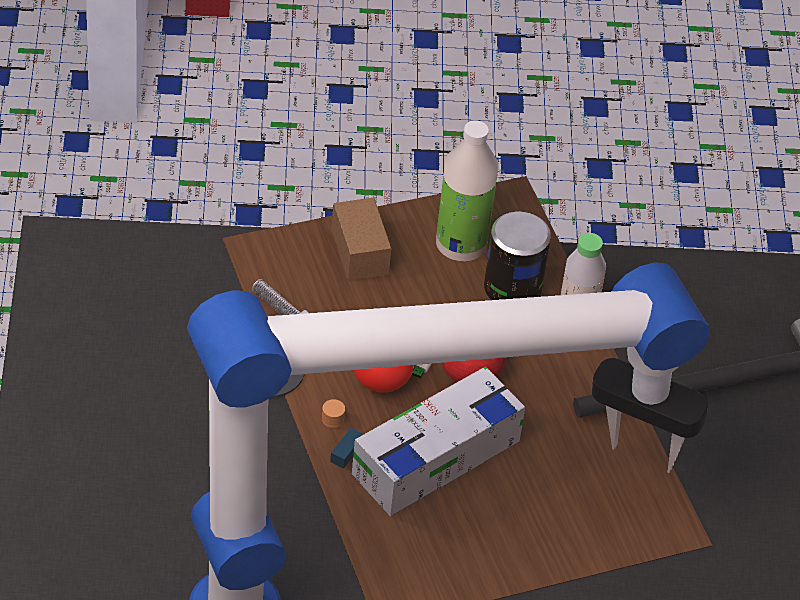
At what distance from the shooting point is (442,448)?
3154 millimetres

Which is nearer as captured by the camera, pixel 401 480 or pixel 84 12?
pixel 401 480

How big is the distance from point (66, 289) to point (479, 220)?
0.528m

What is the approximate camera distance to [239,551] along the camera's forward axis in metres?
2.878

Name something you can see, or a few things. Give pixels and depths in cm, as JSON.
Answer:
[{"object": "block", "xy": [345, 448], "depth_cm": 320.8}, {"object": "cap", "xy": [333, 413], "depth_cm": 323.8}]

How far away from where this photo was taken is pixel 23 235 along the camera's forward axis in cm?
342.2

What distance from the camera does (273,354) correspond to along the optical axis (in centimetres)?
264.5

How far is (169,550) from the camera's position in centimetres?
311.7

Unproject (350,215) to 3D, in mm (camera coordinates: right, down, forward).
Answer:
(-63, -108, 3412)

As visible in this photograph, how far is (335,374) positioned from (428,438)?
19.6 centimetres

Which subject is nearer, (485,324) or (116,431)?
(485,324)

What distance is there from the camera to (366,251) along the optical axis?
3.374 meters

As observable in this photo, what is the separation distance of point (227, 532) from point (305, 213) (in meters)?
1.859

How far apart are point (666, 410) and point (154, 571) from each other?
2.031 feet

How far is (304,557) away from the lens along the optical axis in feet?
10.248

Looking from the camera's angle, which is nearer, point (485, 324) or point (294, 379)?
point (485, 324)

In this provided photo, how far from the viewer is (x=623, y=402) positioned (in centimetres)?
303.3

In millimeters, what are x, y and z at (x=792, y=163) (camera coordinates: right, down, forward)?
(712, -248, 4860)
